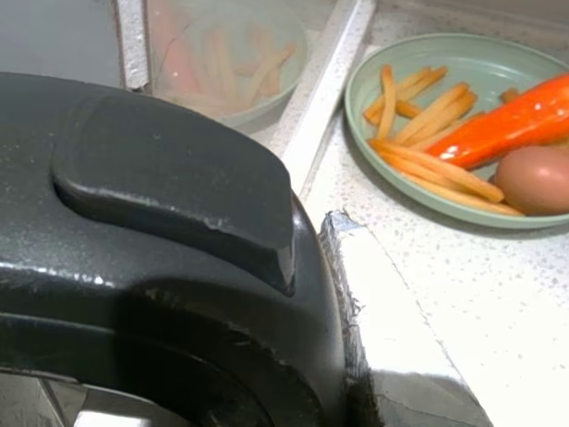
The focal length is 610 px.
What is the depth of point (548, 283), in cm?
36.7
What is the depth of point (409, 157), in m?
0.399
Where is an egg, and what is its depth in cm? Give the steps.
Pixel: (544, 179)
Edge pixels: (543, 146), (546, 215)
Span in pixels = √((546 - 543)² + (215 - 146)²) = 69 px
Physical span ≈ 4.4 cm
Distance from the camera = focal length × physical span / span in pixels = 610 × 4.4 / 69 = 38.9 cm
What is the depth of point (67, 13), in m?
0.123
